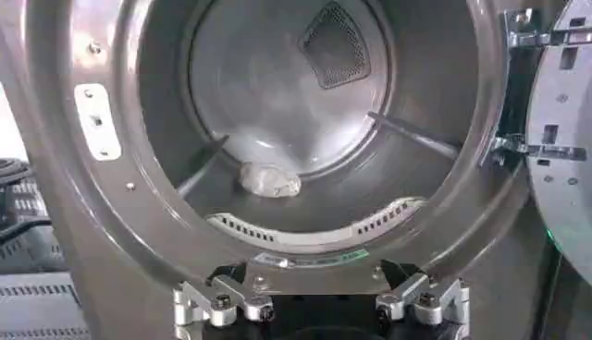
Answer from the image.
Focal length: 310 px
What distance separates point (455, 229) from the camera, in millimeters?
Somewhere near 181 mm.
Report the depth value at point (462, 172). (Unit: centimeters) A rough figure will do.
That's 17 cm.
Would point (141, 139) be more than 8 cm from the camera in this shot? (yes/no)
Yes
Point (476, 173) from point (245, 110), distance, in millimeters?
They're about 166 mm apart.
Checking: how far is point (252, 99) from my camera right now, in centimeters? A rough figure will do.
Around 24 cm.
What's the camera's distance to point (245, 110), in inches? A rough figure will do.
10 in, roughly.
